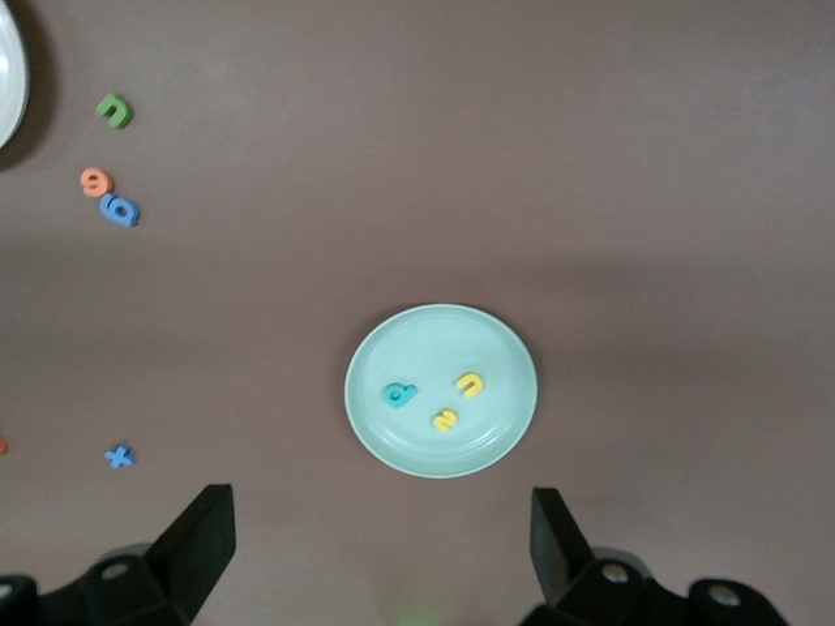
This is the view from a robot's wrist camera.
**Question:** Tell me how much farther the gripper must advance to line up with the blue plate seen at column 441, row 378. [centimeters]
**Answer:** roughly 37.3 cm

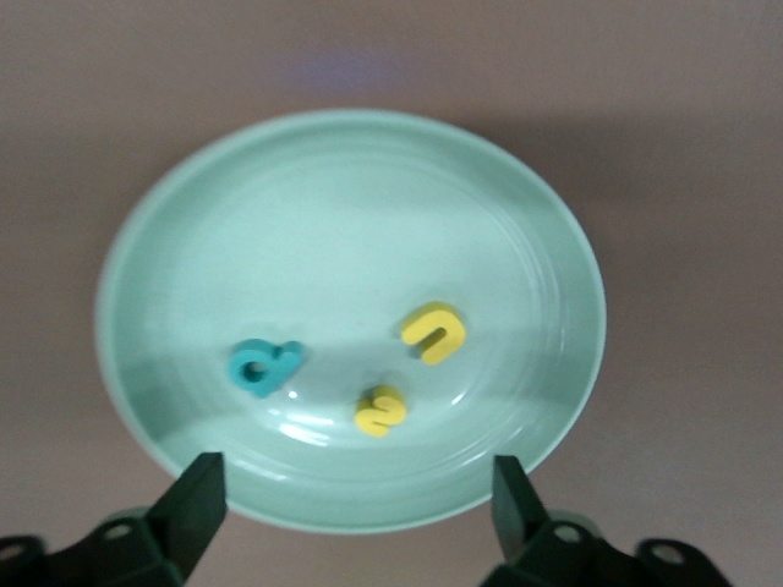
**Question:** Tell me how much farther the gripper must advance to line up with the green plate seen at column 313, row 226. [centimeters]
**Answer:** roughly 2.9 cm

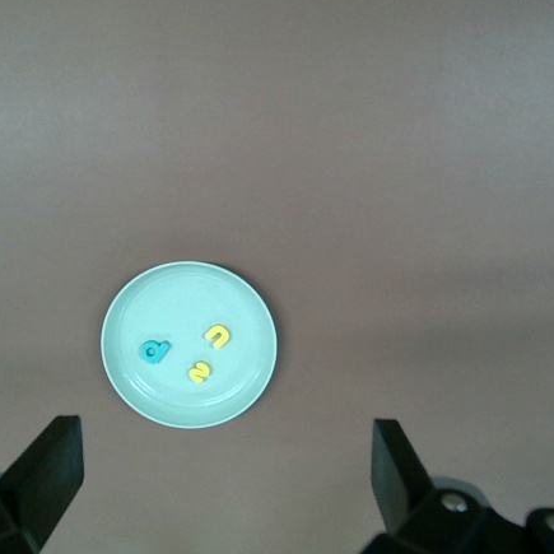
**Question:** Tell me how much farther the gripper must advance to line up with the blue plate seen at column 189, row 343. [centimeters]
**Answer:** roughly 40.6 cm

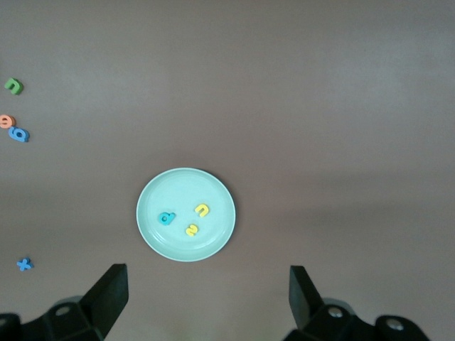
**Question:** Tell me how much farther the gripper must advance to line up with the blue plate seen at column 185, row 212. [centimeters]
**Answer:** roughly 40.3 cm

